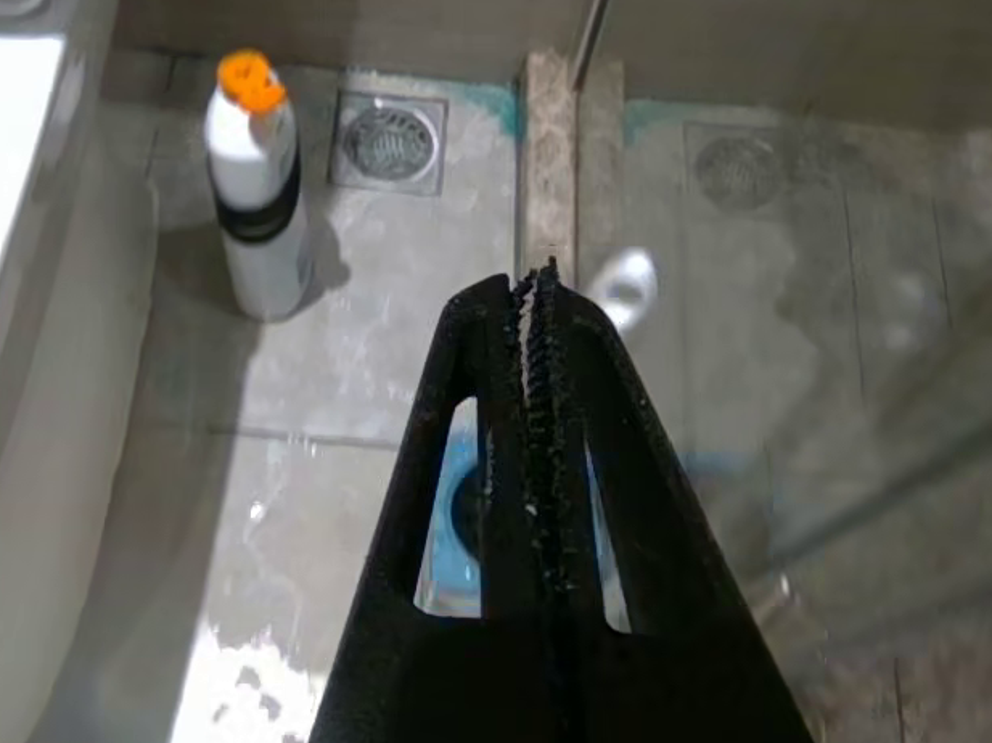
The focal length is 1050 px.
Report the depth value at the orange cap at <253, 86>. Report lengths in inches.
24.9 in.
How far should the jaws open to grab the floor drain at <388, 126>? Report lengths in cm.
9.4 cm.
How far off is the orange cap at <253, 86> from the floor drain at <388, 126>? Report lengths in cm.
32.4 cm.
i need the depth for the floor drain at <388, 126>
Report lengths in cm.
94.4 cm.
